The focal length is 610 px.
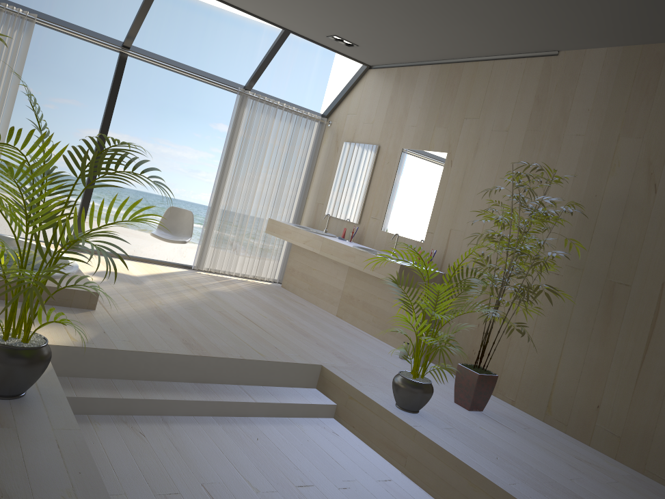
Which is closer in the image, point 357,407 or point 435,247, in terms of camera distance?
point 357,407

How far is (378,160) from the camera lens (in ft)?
21.0

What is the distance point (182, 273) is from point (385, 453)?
349 centimetres

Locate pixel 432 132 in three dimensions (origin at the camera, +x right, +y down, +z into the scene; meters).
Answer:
(0.97, -1.13, 5.78)

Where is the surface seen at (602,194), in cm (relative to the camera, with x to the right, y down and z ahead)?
(191, -39, 426)

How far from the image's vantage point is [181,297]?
5.28m

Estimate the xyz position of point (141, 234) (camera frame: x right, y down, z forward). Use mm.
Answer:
(-5172, -422, 16419)

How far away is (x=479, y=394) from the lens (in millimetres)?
4141

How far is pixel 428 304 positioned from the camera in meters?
3.69

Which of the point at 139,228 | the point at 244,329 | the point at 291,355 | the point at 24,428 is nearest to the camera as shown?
the point at 24,428

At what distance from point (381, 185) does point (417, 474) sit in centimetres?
343

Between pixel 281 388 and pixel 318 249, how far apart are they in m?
2.17

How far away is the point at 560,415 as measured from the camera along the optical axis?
4.27 m

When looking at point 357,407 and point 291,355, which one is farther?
point 291,355

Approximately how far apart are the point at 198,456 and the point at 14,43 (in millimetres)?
4297

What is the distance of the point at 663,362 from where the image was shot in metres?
3.77

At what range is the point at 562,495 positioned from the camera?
3.09 metres

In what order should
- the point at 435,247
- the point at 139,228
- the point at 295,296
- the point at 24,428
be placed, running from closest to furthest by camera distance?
the point at 24,428
the point at 435,247
the point at 295,296
the point at 139,228

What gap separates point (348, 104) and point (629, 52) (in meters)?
3.42

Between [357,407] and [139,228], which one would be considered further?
[139,228]

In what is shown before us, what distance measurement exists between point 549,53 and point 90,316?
157 inches

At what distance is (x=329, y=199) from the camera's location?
275 inches

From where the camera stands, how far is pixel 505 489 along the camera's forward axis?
9.77 feet
